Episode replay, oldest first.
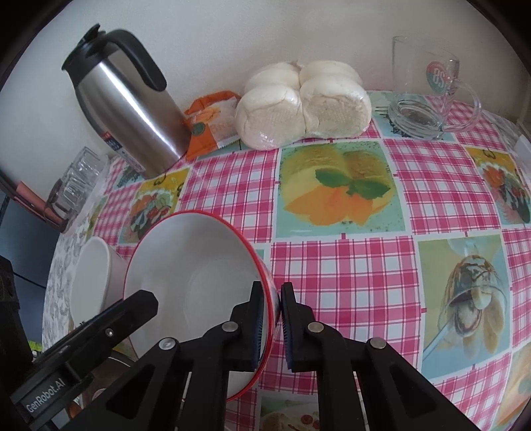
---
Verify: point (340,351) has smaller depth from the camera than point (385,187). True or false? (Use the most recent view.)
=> True.
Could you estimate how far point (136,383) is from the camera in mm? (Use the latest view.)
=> 44 millimeters.
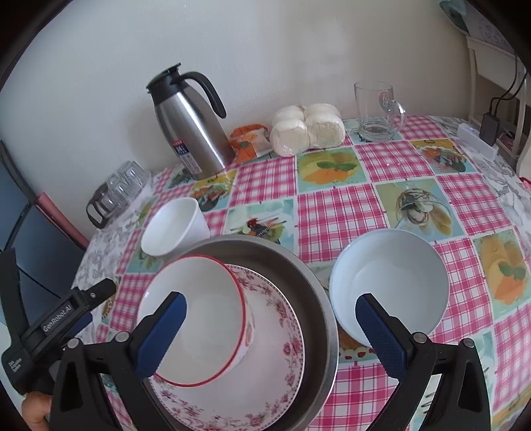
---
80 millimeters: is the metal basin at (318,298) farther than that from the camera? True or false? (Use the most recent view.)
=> True.
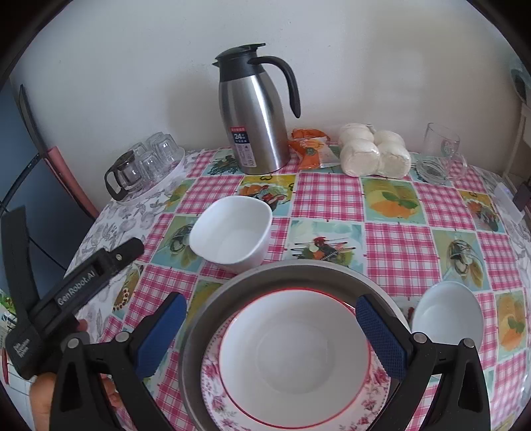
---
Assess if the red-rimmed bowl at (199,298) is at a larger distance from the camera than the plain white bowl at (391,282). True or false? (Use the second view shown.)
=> True.
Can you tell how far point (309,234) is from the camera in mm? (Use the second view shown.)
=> 270 millimeters.
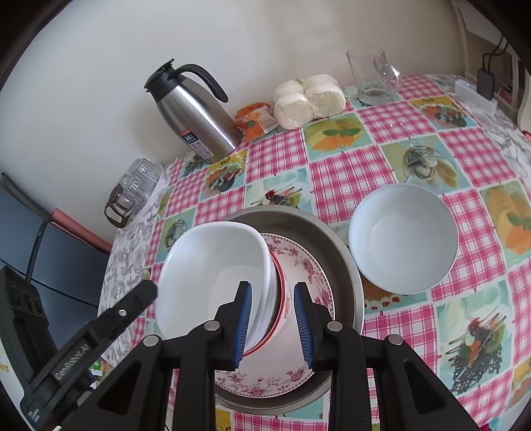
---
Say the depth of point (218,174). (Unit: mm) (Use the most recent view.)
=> 438 millimeters.
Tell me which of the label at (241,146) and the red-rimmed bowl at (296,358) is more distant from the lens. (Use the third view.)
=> The label.
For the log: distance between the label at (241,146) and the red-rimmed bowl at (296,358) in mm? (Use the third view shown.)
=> 375 millimeters.
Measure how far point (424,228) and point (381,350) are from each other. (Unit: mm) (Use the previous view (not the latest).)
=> 293 millimeters.
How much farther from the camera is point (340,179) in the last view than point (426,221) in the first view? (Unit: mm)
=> 143 millimeters.
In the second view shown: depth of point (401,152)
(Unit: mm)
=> 301 millimeters.
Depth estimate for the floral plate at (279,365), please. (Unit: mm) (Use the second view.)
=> 156 millimeters.
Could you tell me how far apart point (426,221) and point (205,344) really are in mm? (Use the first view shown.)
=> 184 millimeters.
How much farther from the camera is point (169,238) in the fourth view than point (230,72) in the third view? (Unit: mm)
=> 147 millimeters.
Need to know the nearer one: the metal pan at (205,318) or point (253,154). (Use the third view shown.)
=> The metal pan at (205,318).
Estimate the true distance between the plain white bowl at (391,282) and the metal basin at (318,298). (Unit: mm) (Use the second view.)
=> 83 millimeters.
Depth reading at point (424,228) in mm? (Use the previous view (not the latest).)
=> 269 millimeters.
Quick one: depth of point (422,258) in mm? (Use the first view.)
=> 129 millimeters.
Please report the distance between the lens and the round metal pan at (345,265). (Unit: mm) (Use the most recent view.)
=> 171 millimeters.
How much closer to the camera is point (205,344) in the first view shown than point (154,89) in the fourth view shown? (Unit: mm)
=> 236 millimeters.
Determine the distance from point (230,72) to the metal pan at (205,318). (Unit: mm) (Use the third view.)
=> 387 millimeters.
